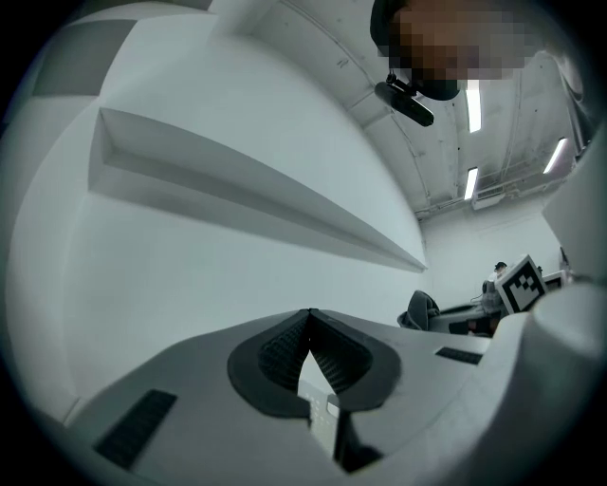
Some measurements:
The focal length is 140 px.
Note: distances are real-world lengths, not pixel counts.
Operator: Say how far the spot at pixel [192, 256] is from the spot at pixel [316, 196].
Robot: 421 millimeters
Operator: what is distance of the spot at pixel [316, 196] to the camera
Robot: 490 millimeters
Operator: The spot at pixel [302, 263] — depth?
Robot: 534 millimeters
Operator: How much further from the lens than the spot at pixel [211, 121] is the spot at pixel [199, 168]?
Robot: 77 millimeters
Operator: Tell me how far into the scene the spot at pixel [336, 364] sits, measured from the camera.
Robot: 71 millimeters
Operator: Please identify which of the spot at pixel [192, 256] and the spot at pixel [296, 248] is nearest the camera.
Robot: the spot at pixel [192, 256]
